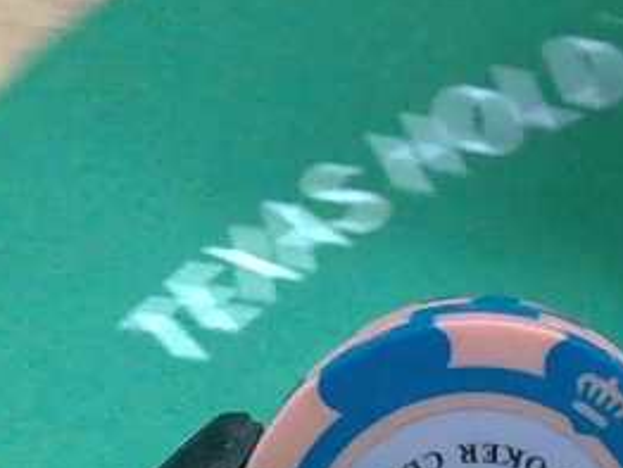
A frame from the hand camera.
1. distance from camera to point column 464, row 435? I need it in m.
Point column 464, row 435 sits about 0.074 m away.
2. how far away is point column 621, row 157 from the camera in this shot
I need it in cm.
Somewhere near 13.7 cm.
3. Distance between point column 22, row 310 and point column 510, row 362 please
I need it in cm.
About 10.6 cm.
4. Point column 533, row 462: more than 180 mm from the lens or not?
nope
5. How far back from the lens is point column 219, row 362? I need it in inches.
Its depth is about 6.1 in.
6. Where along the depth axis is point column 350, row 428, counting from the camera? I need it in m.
It's roughly 0.076 m from the lens.
